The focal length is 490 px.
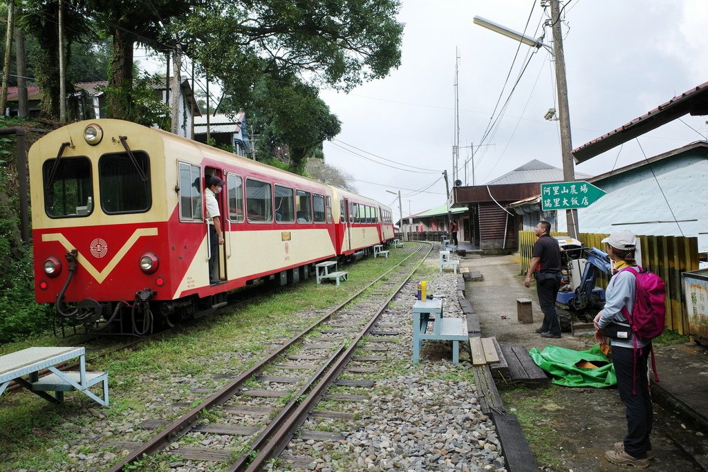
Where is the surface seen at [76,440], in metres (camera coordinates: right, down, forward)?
(-2.31, 1.70, 4.05)

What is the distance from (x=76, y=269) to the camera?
22.4 ft

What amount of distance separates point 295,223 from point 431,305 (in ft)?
22.1

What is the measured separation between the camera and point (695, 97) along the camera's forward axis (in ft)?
14.5

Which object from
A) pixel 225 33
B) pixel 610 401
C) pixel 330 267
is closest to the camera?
pixel 610 401

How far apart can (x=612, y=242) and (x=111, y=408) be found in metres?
4.69

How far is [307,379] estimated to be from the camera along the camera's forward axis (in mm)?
5547

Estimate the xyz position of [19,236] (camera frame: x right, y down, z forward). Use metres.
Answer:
(-6.92, 0.01, 10.06)

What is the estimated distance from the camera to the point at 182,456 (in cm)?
373

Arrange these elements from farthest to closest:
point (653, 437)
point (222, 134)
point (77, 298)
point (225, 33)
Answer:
point (222, 134), point (225, 33), point (77, 298), point (653, 437)

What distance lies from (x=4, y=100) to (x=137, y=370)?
18.0m

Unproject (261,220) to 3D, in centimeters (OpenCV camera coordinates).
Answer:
(-193, -33, 1011)

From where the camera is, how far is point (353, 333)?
7750 mm

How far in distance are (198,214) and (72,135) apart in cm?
205

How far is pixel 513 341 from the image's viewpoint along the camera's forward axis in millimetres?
7254

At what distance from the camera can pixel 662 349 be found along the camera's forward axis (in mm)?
6043

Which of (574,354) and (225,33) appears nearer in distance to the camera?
(574,354)

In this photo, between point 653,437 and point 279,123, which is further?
point 279,123

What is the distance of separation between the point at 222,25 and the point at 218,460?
14.6 metres

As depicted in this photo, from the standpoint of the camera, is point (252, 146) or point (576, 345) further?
point (252, 146)

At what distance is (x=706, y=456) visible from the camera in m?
3.54

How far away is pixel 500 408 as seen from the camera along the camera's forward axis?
172 inches

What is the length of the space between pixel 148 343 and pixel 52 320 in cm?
238
